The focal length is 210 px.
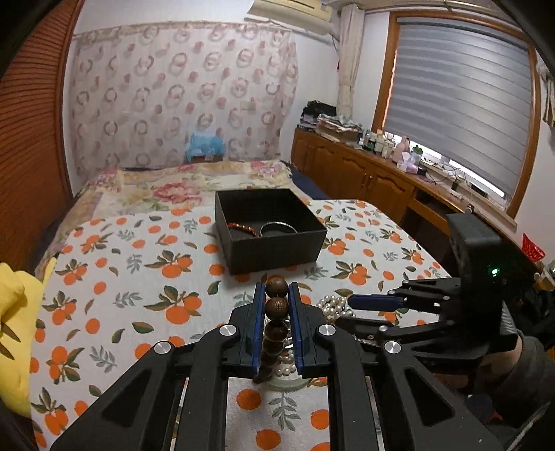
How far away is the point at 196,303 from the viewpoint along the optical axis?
219 mm

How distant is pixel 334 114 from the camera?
6.422 feet

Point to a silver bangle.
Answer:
[278,228]

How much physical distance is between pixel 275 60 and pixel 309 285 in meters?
2.28

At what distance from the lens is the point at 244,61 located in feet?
5.02

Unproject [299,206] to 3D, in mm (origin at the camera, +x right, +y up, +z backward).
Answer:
(35, 47, -336)

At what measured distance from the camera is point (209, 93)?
1.61 metres

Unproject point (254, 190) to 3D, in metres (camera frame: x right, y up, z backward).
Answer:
(-0.038, 0.074, -0.341)

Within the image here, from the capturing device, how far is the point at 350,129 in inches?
64.72

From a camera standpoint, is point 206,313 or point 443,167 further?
point 443,167

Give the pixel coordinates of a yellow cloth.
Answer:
(14,312)

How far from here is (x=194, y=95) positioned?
1.56 m

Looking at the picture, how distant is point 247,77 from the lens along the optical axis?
5.413ft

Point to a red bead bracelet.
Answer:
(242, 227)

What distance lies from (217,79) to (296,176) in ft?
4.18

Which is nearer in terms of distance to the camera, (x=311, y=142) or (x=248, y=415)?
(x=248, y=415)

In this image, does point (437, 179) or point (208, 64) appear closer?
point (437, 179)

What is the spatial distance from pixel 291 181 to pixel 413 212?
889 millimetres

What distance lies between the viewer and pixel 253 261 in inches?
10.17

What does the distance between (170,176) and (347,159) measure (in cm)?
136.2
